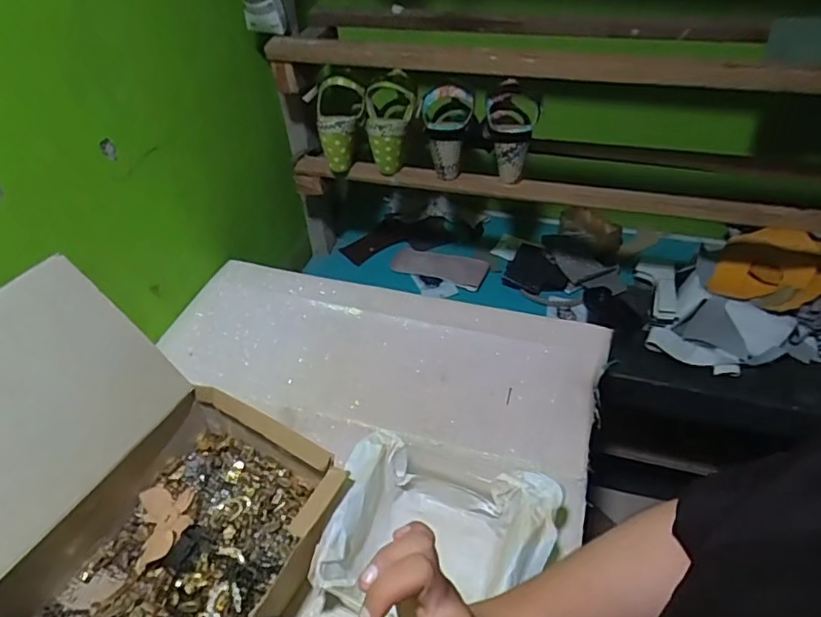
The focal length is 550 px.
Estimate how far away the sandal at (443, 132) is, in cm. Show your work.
Edges: (457, 85), (437, 177)
Real size ≈ 14.5 cm
Size in pixels = √((457 - 437)² + (177 - 85)²) = 94 px
Distance = focal length × real size / size in pixels = 550 × 14.5 / 94 = 84.8 cm
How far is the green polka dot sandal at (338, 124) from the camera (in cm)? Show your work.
Edges: (344, 76), (332, 173)
Real size ≈ 15.4 cm
Size in pixels = √((344 - 332)² + (173 - 76)²) = 98 px
Distance = focal length × real size / size in pixels = 550 × 15.4 / 98 = 86.4 cm
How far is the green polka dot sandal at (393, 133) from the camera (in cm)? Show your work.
Edges: (402, 85), (381, 174)
Real size ≈ 14.3 cm
Size in pixels = √((402 - 381)² + (174 - 85)²) = 91 px
Distance = focal length × real size / size in pixels = 550 × 14.3 / 91 = 86.4 cm
